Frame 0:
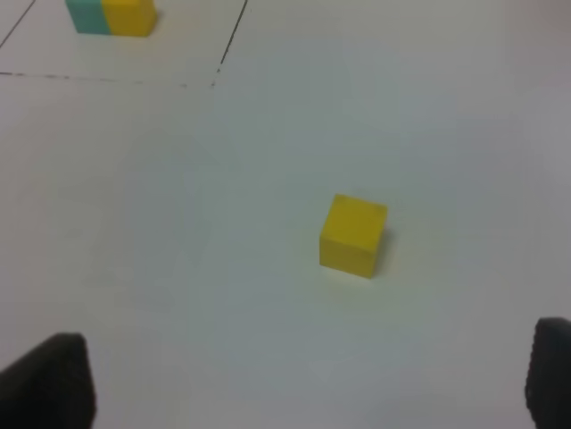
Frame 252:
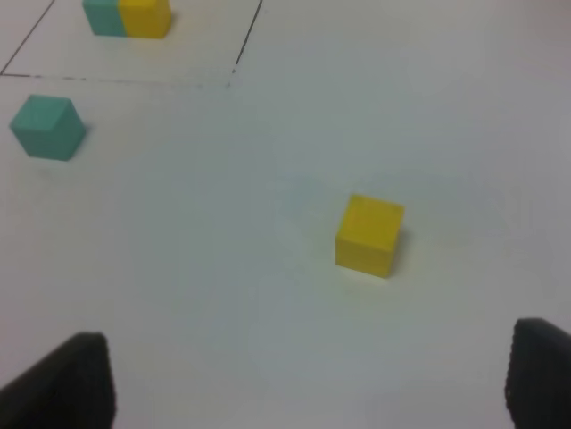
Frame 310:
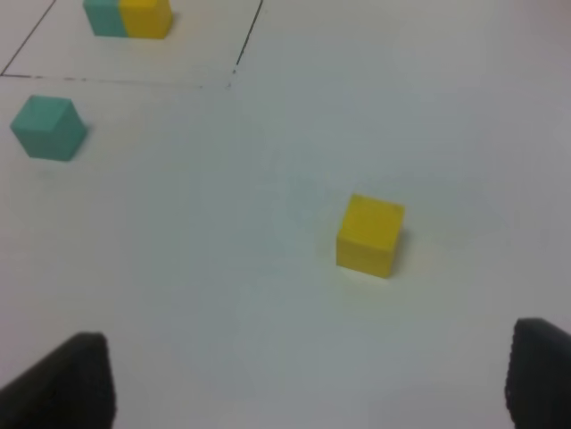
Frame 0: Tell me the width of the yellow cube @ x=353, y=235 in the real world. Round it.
4 cm
